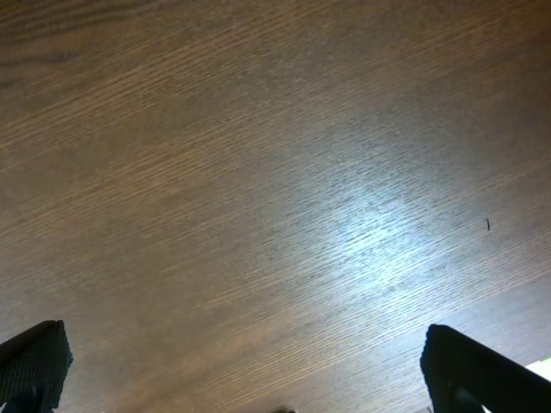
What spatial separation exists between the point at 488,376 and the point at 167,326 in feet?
0.785

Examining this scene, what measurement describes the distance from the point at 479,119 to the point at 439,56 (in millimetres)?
54

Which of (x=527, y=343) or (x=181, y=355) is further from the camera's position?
(x=527, y=343)

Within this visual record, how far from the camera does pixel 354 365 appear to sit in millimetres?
317

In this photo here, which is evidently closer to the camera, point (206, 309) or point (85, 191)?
point (85, 191)

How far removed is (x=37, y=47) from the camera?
7.76 inches

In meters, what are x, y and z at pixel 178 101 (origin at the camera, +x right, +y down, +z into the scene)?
(-0.059, -0.064, 0.222)

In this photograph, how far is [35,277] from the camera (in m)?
0.240

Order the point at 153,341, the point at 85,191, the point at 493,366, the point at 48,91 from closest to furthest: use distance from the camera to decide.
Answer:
the point at 493,366
the point at 48,91
the point at 85,191
the point at 153,341

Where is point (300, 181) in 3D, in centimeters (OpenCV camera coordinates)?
(1.6, -1.7, 25.4)

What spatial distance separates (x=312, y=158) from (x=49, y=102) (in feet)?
0.543

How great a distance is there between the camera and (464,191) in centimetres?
28.0

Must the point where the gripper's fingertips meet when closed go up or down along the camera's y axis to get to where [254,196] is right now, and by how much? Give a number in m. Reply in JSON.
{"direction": "up", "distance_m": 0.041}

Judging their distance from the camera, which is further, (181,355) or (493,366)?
(181,355)

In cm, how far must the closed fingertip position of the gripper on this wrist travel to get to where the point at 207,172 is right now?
16.0

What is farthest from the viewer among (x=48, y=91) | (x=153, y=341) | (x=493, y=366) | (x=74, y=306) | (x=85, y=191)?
(x=153, y=341)

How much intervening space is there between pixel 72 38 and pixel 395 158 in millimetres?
214

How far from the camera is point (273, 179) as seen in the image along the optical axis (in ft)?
0.819

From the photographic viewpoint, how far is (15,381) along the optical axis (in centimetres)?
7.0

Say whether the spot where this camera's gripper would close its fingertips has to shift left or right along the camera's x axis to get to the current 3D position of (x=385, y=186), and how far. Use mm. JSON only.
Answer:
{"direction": "right", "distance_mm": 84}

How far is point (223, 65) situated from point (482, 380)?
7.86 inches

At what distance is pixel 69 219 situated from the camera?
0.232 m

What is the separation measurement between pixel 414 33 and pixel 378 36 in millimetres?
24

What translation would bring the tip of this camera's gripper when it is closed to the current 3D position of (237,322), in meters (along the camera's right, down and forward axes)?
(-0.021, 0.054, 0.188)

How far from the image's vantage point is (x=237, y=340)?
287mm

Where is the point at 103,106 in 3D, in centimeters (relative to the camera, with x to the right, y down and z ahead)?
(-10.3, -6.0, 21.4)

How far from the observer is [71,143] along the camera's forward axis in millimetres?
217
